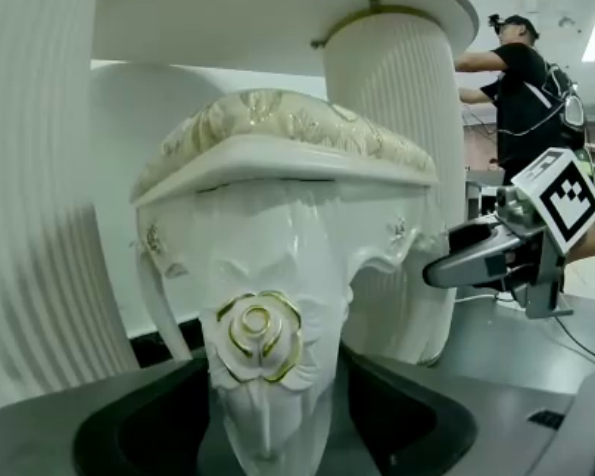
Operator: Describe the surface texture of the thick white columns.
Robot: Vertical ridges or fluting
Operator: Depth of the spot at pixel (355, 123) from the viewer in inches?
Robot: 3.6 inches
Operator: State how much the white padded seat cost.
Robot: The photo can't show what the seat cost, so I can't tell.
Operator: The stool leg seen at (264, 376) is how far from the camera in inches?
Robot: 2.4 inches
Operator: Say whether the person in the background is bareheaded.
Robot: No, a cap is worn.
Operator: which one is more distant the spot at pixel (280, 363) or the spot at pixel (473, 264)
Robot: the spot at pixel (473, 264)
